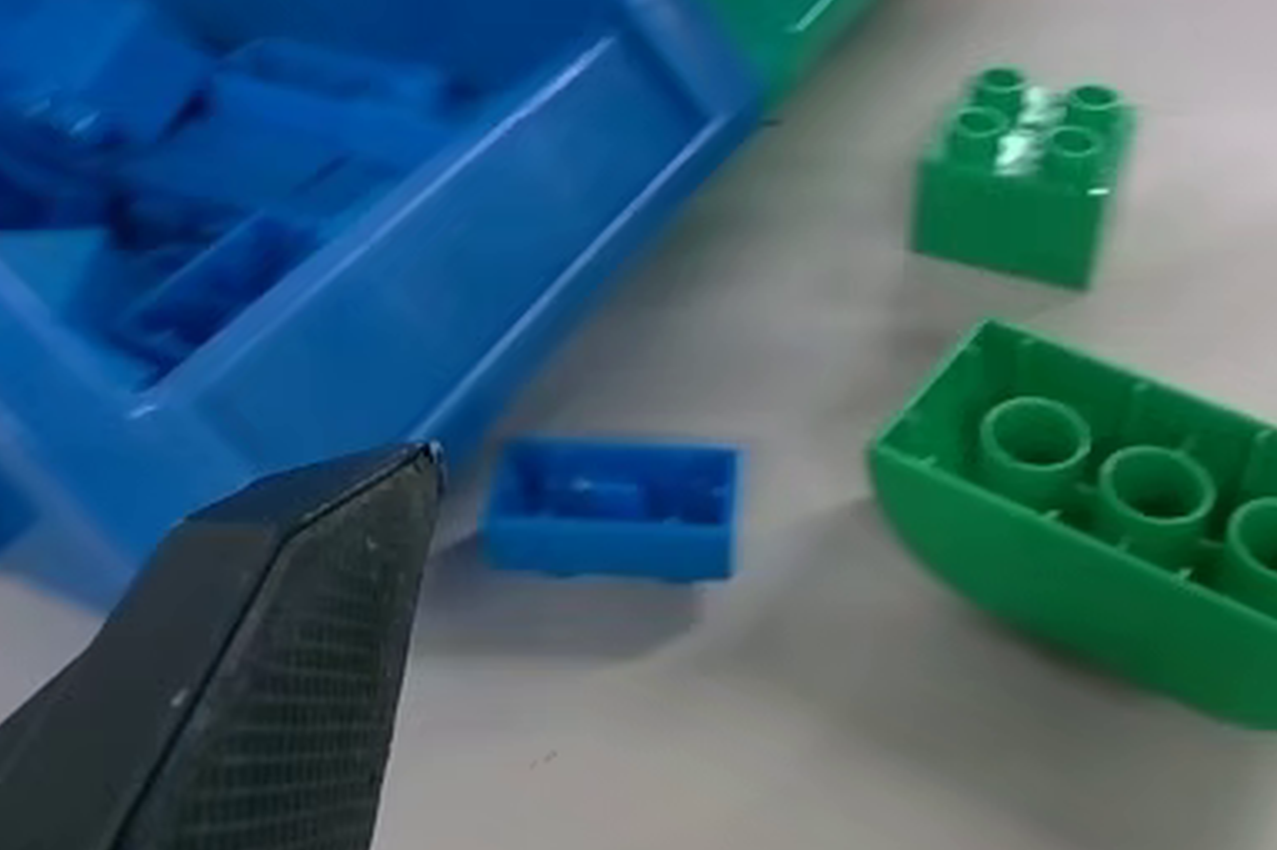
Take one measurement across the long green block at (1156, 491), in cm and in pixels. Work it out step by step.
Physical size ~ 3.6 cm
Edges: (1091, 660), (1194, 396)
Apparent size = sqrt((1194 - 1091)**2 + (660 - 396)**2) = 283 px
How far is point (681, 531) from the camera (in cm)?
16.1
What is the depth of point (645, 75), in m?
0.191
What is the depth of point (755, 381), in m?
0.201
